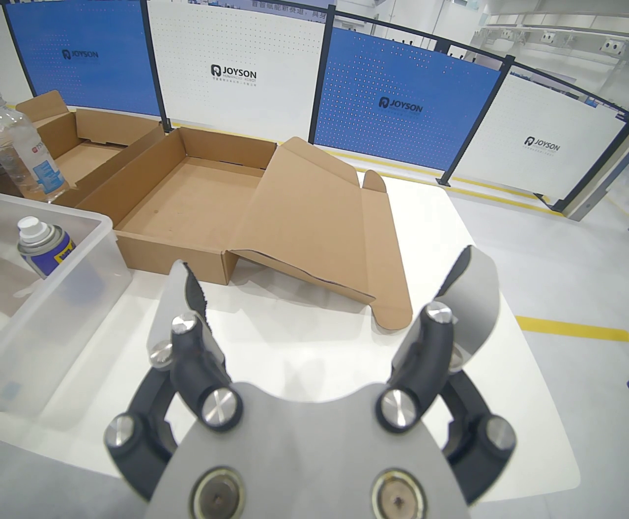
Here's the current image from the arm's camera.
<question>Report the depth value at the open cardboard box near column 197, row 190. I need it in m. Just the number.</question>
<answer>0.444</answer>
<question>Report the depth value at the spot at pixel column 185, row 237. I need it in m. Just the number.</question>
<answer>0.364</answer>
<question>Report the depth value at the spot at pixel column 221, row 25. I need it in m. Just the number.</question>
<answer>1.766</answer>
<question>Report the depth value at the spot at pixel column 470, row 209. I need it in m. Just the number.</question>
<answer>2.154</answer>
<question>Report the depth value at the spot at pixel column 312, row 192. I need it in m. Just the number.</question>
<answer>0.428</answer>
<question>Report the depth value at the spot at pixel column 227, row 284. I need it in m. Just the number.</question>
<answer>0.318</answer>
